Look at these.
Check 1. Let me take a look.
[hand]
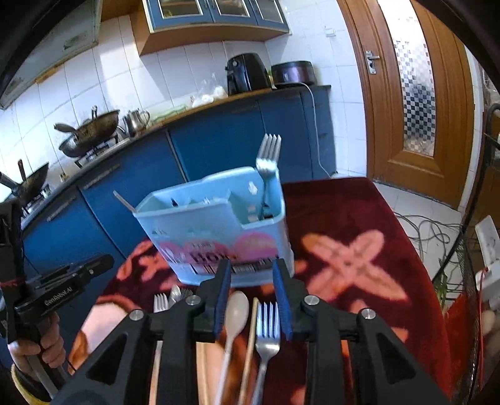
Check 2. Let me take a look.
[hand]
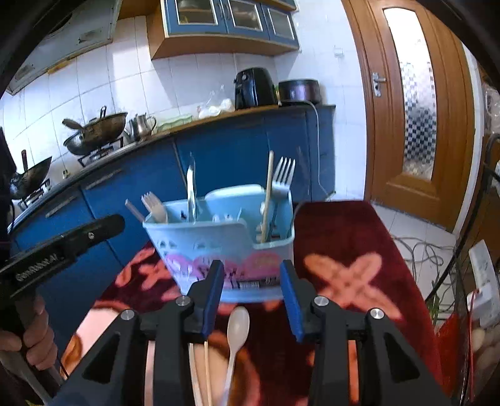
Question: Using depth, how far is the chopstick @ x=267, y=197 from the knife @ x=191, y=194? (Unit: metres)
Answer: 0.103 metres

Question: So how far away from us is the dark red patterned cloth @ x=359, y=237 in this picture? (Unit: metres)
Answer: 0.327 metres

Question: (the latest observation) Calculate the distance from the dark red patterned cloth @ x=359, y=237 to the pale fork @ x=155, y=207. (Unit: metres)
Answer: 0.362 metres

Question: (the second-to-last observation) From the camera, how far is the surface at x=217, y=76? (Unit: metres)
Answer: 0.933 metres

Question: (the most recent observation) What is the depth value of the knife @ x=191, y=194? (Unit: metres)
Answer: 0.252 metres

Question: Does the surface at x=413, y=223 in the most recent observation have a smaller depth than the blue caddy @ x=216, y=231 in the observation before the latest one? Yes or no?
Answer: no

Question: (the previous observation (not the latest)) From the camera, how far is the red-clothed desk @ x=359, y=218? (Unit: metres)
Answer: 0.305 metres

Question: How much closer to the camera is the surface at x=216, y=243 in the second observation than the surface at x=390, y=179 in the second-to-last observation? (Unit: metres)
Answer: 0.985 metres

